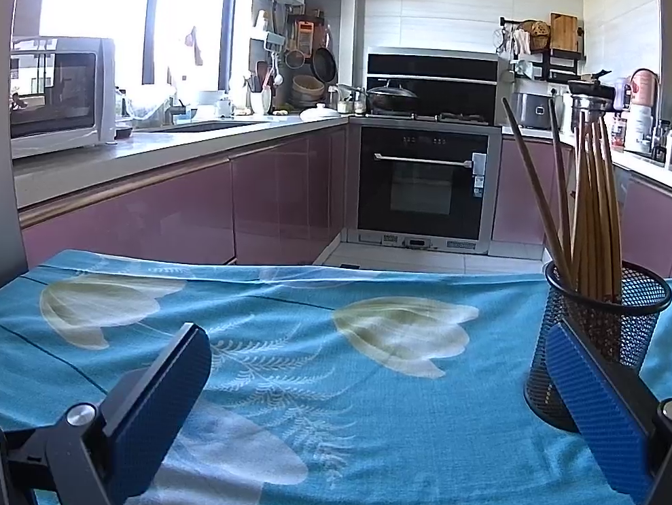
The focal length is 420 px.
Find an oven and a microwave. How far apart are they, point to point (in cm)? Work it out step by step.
Oven: at (427, 177), depth ≈ 248.2 cm
Microwave: at (61, 85), depth ≈ 66.4 cm
Gap in the image plane ≈ 96.4 cm
Depth gap = 248.2 - 66.4 = 181.8 cm
Straight-line distance = √(gap in the image plane² + depth gap²) = √(96.4² + 181.8²) = 205.8 cm
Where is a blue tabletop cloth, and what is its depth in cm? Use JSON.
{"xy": [363, 481], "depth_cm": 19.5}
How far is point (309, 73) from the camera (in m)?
2.82
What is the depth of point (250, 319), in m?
0.35
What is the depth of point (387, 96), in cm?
257.7
